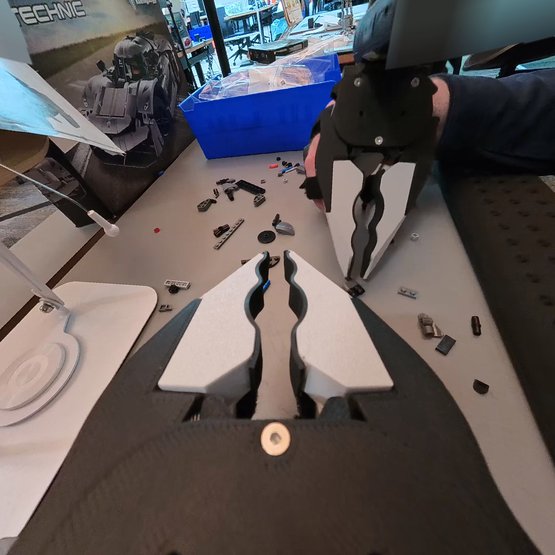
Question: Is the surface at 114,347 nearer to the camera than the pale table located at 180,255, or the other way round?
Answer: the surface at 114,347

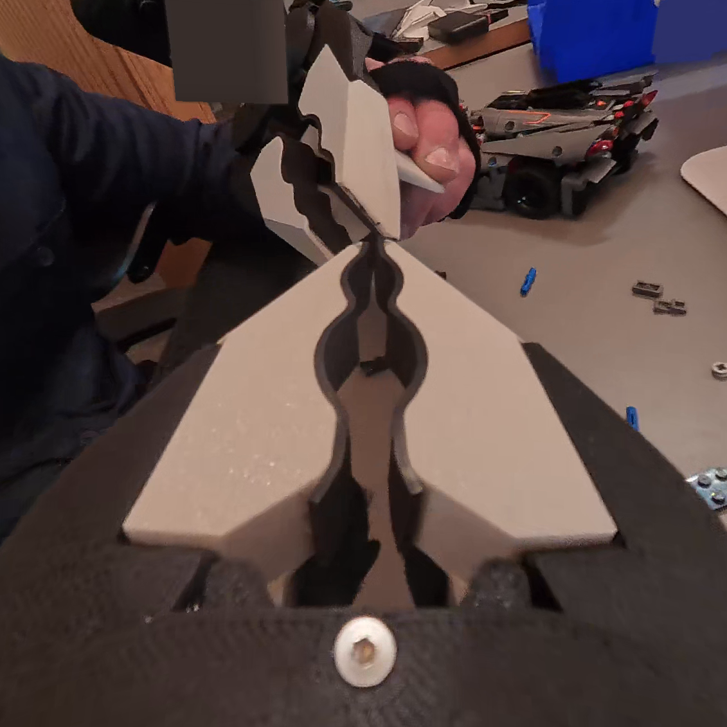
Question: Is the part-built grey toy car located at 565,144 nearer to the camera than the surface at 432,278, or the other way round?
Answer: the surface at 432,278

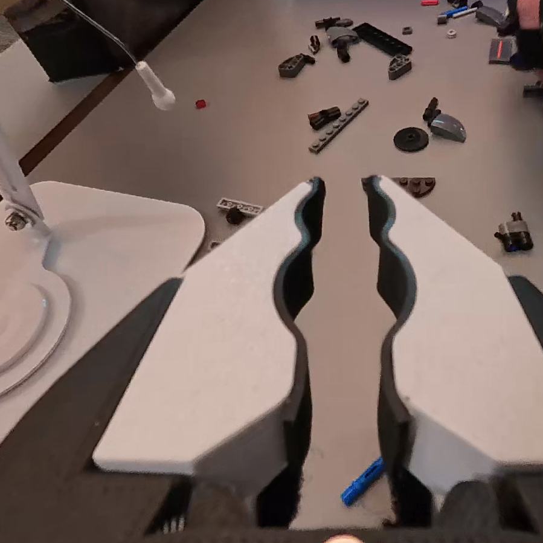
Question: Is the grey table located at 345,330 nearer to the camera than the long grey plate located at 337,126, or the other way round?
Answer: the grey table

